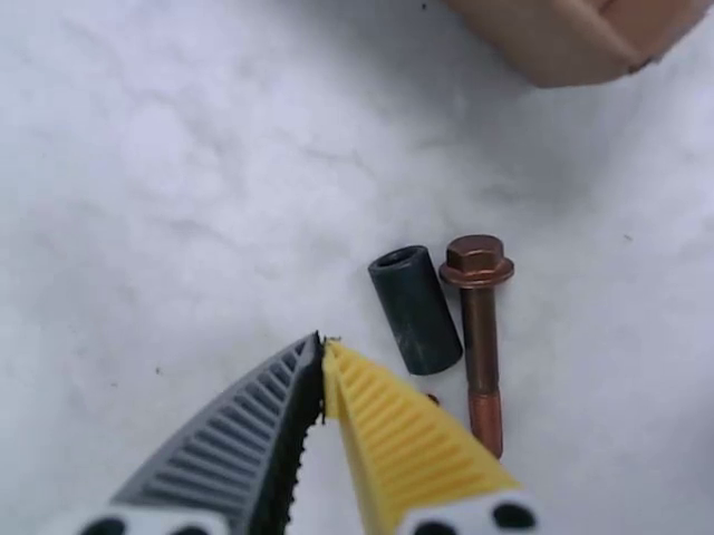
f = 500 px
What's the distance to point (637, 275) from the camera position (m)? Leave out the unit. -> 0.148
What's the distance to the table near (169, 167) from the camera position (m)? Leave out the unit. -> 0.147
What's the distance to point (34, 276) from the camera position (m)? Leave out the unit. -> 0.159
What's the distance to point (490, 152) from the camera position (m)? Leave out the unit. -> 0.141
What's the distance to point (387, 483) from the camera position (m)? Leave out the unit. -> 0.088
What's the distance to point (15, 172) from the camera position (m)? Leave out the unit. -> 0.151
